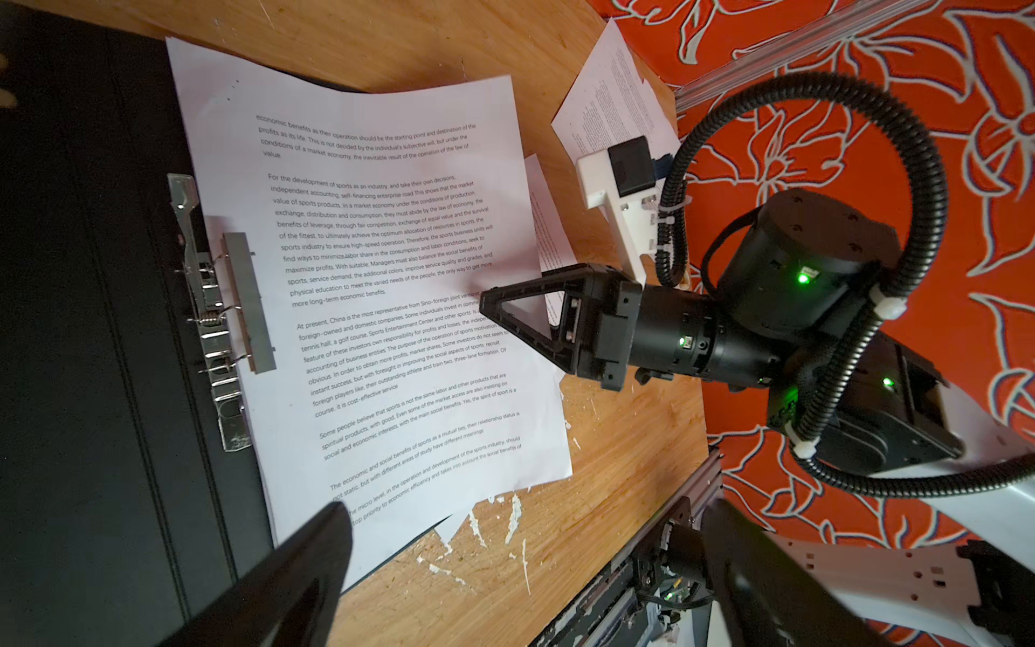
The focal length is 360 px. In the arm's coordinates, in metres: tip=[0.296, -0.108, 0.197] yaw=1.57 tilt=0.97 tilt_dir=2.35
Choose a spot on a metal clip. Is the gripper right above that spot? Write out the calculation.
Metal clip: pixel (242, 302)
Where the gripper would land: (301, 439)
Offset right in the picture: about -0.038 m
Offset up in the picture: about 0.070 m
Picture right, in the arm's axes = (cos(yaw), sin(yaw)) = (cos(1.57), sin(1.57)) = (0.001, 1.000)
Picture up, in the arm's axes = (-sin(yaw), cos(yaw)) = (-1.000, 0.001)
Move = offset right * picture right + offset up * picture up = -0.038 * (0.001, 1.000) + 0.070 * (-1.000, 0.001) = (-0.070, -0.038) m
Target = tip + move = (0.296, -0.108) + (-0.070, -0.038) = (0.226, -0.146) m
Distance to move = sqrt((-0.070)^2 + (-0.038)^2) = 0.080 m
Lined up (within 0.02 m)? 0.080 >= 0.02, so no
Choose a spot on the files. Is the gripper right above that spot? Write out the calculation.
Files: pixel (380, 280)
Where the gripper would land: (301, 439)
Offset right in the picture: about 0.043 m
Offset up in the picture: about 0.098 m
Picture right, in the arm's axes = (cos(yaw), sin(yaw)) = (cos(1.57), sin(1.57)) = (0.001, 1.000)
Picture up, in the arm's axes = (-sin(yaw), cos(yaw)) = (-1.000, 0.001)
Move = offset right * picture right + offset up * picture up = 0.043 * (0.001, 1.000) + 0.098 * (-1.000, 0.001) = (-0.098, 0.043) m
Target = tip + move = (0.296, -0.108) + (-0.098, 0.043) = (0.198, -0.065) m
Distance to move = sqrt((-0.098)^2 + 0.043^2) = 0.107 m
Lined up (within 0.02 m)? 0.107 >= 0.02, so no
